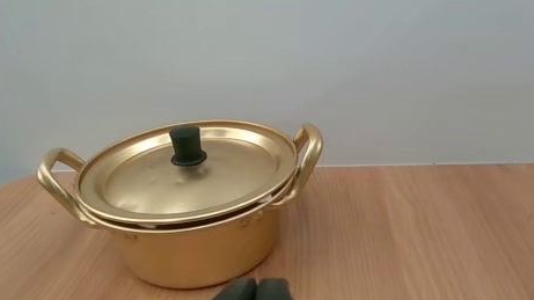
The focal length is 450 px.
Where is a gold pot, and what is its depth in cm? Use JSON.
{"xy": [190, 216], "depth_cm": 29.0}
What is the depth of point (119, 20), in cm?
42.8
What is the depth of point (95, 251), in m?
0.38
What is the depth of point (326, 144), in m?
0.49
